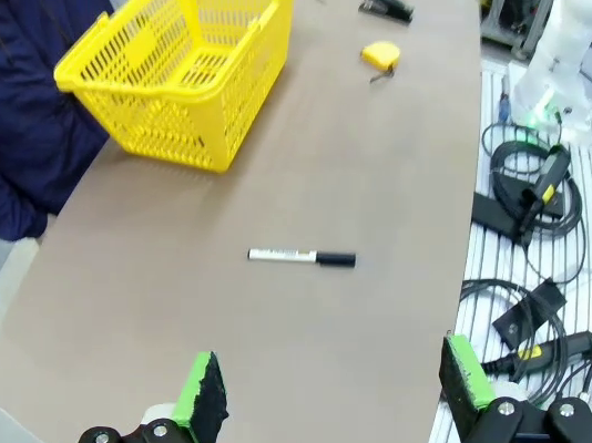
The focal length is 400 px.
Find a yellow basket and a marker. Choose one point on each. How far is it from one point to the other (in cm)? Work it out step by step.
Yellow basket: at (175, 72), depth: about 68.0 cm
Marker: at (288, 255), depth: about 50.9 cm
Difference in the image plane: about 39.1 cm
Depth difference = 68.0 - 50.9 = 17.1 cm
Straight-line distance = sqrt(difference in the image plane^2 + depth difference^2) = sqrt(39.1^2 + 17.1^2) = 42.7 cm
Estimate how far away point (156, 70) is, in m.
0.630
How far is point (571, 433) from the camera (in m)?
0.074
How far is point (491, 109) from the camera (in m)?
0.834
